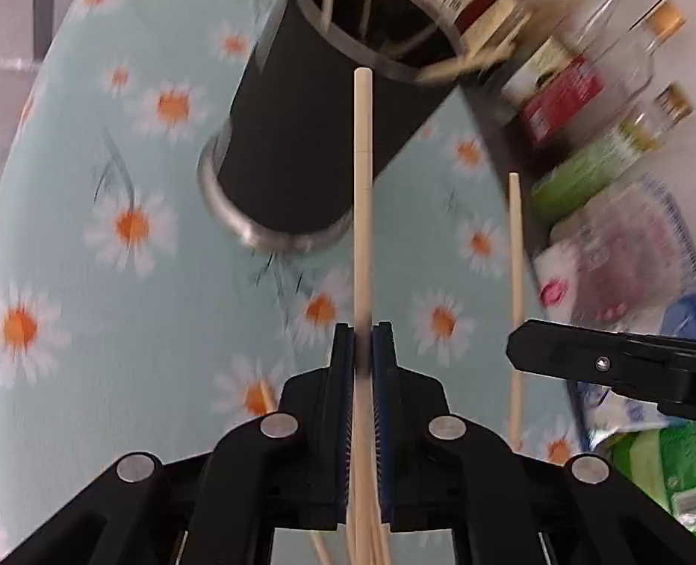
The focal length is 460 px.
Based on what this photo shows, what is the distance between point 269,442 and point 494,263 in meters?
0.361

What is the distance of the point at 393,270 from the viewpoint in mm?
350

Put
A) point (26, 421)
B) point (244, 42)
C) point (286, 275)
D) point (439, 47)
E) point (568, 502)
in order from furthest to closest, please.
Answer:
1. point (244, 42)
2. point (286, 275)
3. point (439, 47)
4. point (26, 421)
5. point (568, 502)

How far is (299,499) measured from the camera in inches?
2.76

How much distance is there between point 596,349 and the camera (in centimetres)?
15.0

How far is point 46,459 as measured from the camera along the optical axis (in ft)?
0.642

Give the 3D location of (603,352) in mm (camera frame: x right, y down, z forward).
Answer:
(91, 28, 148)

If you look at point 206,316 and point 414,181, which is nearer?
point 206,316

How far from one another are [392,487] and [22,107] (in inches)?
60.99

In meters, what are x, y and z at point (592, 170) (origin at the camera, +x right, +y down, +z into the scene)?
(0.245, -0.106, 0.405)

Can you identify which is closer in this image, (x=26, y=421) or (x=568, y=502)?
(x=568, y=502)

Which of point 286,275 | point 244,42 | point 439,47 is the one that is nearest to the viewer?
point 439,47

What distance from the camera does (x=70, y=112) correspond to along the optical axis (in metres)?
0.273

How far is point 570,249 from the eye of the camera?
0.387 metres

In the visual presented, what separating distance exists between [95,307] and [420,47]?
0.246m

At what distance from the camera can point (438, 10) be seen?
23.3 centimetres

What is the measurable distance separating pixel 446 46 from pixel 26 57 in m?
1.504

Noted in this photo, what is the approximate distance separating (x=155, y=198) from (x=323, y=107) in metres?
0.144

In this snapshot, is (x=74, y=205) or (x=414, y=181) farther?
(x=414, y=181)

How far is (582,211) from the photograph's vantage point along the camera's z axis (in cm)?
41.2

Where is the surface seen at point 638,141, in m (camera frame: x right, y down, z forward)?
(0.278, -0.127, 0.363)

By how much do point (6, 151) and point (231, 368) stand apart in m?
1.271

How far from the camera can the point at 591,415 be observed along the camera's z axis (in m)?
0.367
